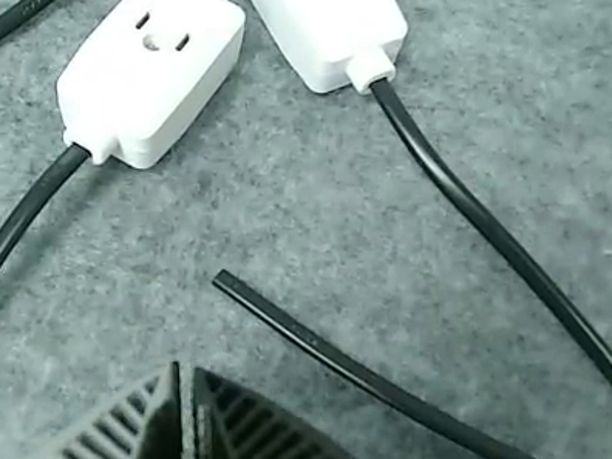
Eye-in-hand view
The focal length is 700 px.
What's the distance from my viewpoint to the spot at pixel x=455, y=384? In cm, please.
17.8
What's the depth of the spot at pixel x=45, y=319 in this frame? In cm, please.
16.7
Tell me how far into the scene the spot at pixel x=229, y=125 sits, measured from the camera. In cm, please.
19.7
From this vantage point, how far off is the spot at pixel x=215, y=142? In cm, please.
19.4
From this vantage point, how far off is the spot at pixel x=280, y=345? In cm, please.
17.4
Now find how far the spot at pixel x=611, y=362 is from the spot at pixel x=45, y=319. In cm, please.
14.2
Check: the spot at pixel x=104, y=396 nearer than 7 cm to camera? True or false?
false
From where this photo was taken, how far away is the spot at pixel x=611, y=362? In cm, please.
18.1
